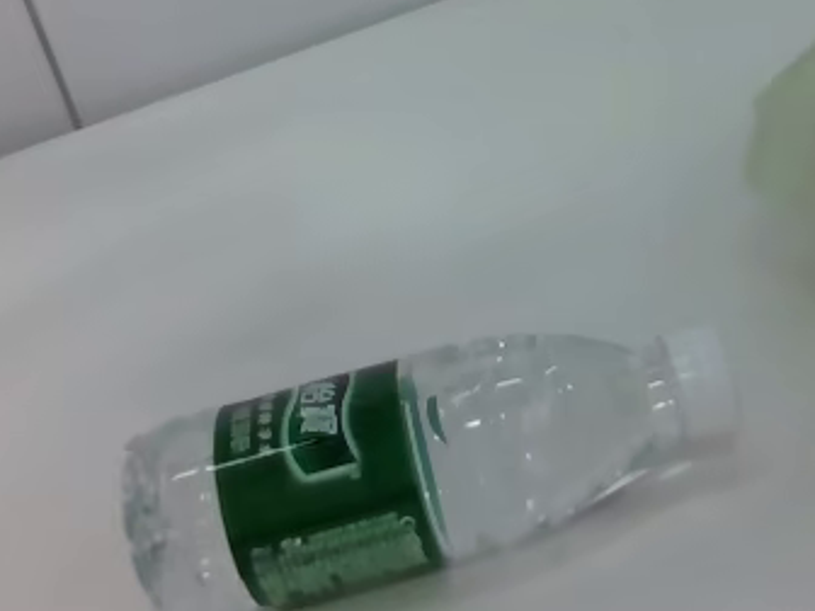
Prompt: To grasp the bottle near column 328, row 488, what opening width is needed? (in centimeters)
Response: 5.8 centimeters

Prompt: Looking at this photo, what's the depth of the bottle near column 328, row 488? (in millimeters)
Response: The bottle near column 328, row 488 sits about 407 millimeters away.

